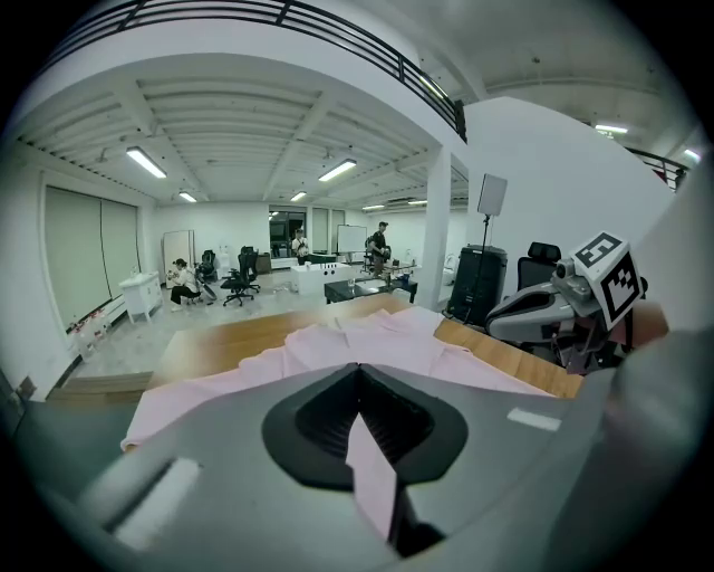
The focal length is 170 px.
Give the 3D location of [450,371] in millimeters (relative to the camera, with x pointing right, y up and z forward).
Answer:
(239, -221, 357)

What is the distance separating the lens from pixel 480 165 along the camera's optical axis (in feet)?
6.65

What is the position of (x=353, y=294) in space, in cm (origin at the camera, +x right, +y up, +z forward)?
(-0.9, -10.8, 152.8)

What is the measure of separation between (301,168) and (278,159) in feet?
2.15

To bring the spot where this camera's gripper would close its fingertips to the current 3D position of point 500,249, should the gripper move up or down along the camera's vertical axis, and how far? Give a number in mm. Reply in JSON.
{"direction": "up", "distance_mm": 458}

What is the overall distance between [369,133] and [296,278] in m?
3.25

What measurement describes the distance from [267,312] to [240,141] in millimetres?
2933

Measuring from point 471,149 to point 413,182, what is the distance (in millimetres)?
2001

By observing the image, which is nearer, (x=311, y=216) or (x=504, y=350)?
(x=504, y=350)

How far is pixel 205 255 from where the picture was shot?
14.607 feet

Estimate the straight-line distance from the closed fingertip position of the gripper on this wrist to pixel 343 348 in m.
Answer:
0.37

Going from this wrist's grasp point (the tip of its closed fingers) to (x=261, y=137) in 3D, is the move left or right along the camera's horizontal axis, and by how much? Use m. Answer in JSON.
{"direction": "left", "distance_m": 1.390}

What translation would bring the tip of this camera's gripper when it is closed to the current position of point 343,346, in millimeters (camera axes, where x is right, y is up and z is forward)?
(-39, -130, 352)

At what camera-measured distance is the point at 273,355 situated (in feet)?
1.27

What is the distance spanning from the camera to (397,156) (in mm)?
2644

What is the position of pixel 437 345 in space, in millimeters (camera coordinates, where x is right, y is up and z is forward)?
(246, -186, 448)

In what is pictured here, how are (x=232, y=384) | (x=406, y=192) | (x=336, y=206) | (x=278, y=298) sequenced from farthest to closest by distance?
(x=336, y=206), (x=406, y=192), (x=278, y=298), (x=232, y=384)

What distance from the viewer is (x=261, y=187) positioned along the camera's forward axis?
4101mm

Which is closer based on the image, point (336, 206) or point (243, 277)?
point (243, 277)

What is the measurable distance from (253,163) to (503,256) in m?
4.42

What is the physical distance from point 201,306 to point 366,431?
163.79 inches

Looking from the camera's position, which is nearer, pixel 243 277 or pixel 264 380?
pixel 264 380

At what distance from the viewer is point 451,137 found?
1.74 m

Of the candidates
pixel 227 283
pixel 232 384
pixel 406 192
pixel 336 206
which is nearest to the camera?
pixel 232 384

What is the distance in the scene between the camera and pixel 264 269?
18.020ft

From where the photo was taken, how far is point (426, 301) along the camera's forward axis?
2.27 metres

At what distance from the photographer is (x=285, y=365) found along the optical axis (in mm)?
356
